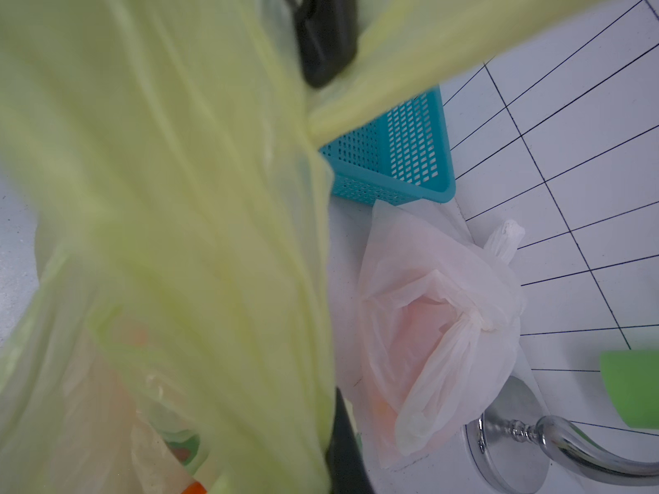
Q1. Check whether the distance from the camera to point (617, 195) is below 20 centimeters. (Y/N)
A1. N

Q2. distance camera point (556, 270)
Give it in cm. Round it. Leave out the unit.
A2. 44

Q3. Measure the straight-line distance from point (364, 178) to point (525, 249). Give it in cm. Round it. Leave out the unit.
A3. 34

